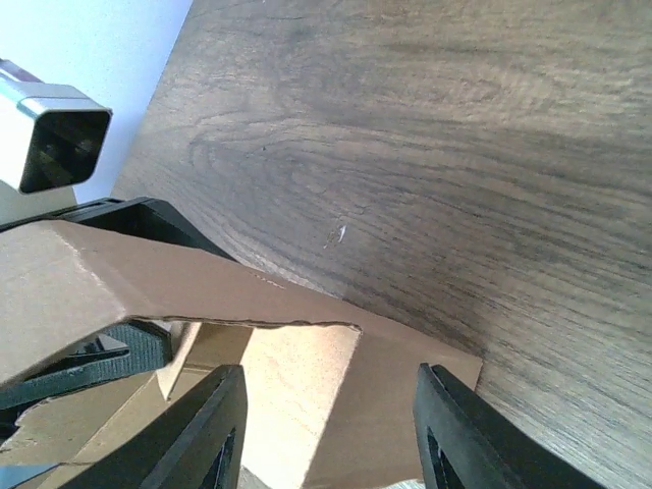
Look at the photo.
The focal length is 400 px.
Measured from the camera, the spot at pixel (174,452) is 5.9 cm away.
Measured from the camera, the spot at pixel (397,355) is 14.0 cm away.
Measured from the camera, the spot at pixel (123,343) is 16.7 cm away.
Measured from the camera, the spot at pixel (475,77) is 24.4 cm away.
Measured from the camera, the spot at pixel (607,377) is 16.4 cm away.
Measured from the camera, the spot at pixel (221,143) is 43.7 cm away.
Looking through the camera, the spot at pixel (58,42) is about 58.5 cm away.
